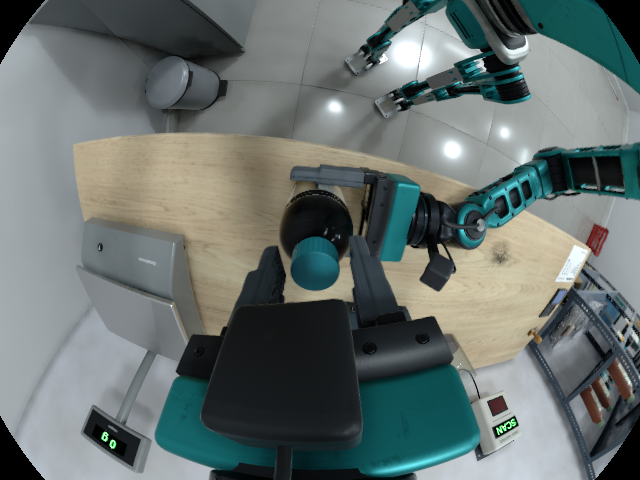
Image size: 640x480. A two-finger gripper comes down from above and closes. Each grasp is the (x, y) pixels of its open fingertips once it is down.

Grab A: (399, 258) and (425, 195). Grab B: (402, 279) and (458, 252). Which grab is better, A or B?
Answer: B

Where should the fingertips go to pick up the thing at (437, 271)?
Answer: [[407, 279], [453, 244]]

